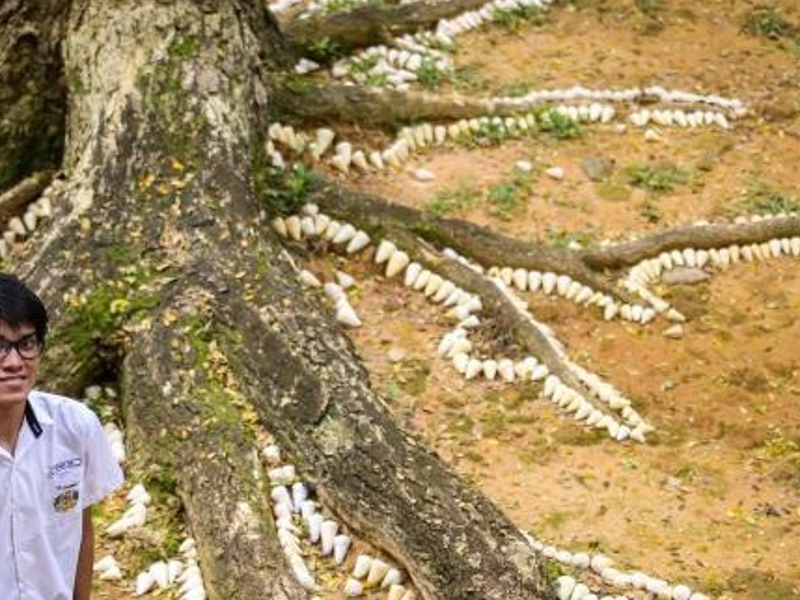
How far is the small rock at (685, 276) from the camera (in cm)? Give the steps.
Edge pixels: (660, 279), (710, 276)
Physical span ≈ 24.2 cm
Apparent span = √((710 - 660)² + (279 - 276)²) = 50 px
Focal length ≈ 1600 px
Distance from the camera = focal length · physical span / apparent span = 1600 · 24.2 / 50 = 774.4 cm
